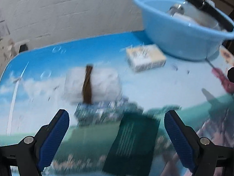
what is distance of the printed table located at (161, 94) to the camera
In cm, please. 21.0 centimetres
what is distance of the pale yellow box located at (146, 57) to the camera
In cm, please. 23.9 centimetres
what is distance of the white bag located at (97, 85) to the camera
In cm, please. 19.0 centimetres
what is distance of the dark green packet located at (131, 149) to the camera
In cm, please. 14.3 centimetres
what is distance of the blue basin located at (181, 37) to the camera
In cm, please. 22.0 centimetres
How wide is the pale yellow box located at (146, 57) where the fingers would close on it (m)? 0.068 metres
